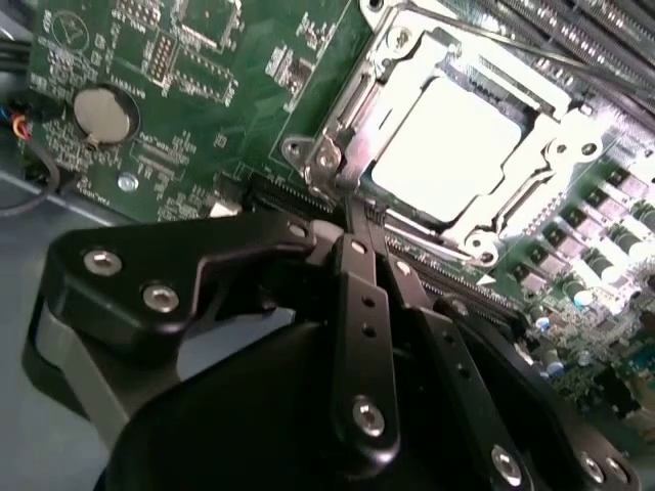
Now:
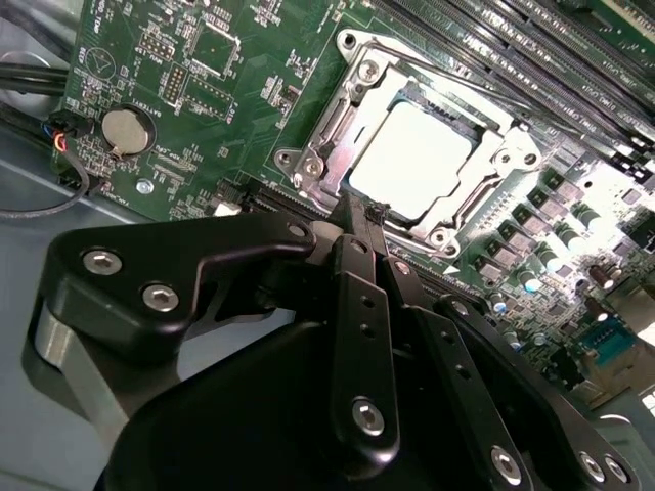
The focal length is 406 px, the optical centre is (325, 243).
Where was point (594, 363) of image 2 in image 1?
[646, 386]
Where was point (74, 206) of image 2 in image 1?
[41, 205]
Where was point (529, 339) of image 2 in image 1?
[572, 358]
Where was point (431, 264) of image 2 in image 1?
[463, 273]
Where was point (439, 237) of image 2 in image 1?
[476, 243]
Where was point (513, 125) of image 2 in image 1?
[571, 107]
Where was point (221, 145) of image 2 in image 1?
[218, 133]
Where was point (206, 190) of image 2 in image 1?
[200, 187]
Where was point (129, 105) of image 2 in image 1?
[107, 84]
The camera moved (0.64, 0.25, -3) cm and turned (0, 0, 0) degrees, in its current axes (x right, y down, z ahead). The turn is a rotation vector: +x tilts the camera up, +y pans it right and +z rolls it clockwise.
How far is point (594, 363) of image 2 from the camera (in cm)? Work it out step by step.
Match in image 1: (646, 386)
Lens distortion: small
With the camera's turn undone = (646, 386) rotated by (0, 0, 0) degrees = (646, 386)
Parallax in x = 646 - 594 = 52 px
Pixels from centre = 646 - 325 = 321 px
Depth = (focal length · move right - pixels from centre · move ahead) / parallax = (406 · 0.64 - 321 · (-3)) / 52 = (259.84 - (-963)) / 52 = 1222.84 / 52 = 23.5 cm
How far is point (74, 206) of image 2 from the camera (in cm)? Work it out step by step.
Match in image 1: (41, 205)
Lens distortion: small
With the camera's turn undone = (41, 205) rotated by (0, 0, 0) degrees = (41, 205)
Parallax in x = 41 - 74 = -33 px
Pixels from centre = 41 - 325 = -284 px
Depth = (focal length · move right - pixels from centre · move ahead) / parallax = (406 · 0.64 - (-284) · (-3)) / (-33) = (259.84 - 852) / (-33) = -592.16 / (-33) = 17.9 cm
